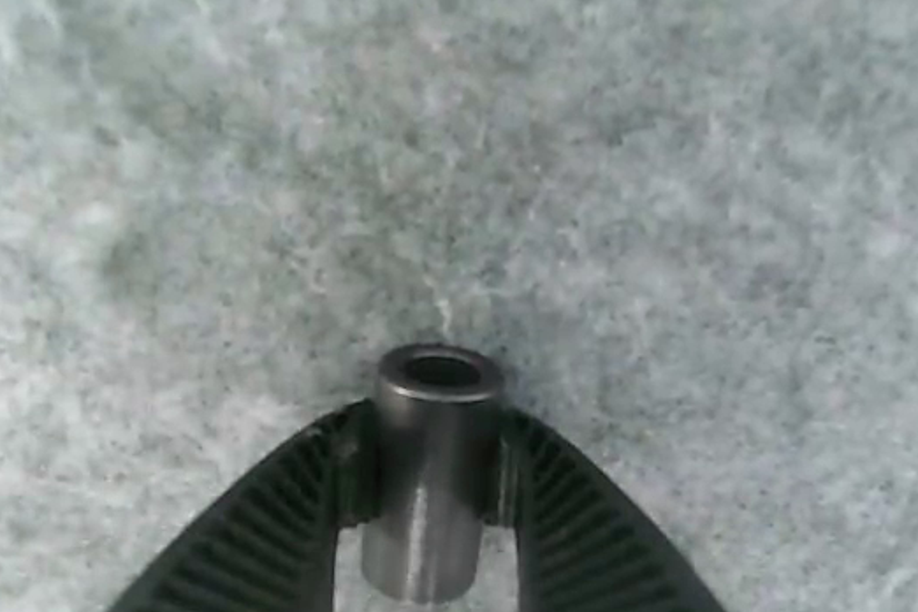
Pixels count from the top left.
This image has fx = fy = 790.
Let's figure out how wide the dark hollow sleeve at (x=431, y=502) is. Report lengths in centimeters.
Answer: Around 1.8 centimeters
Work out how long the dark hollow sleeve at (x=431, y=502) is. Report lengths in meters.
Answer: Around 0.039 meters
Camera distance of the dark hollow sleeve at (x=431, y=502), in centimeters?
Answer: Around 11.2 centimeters
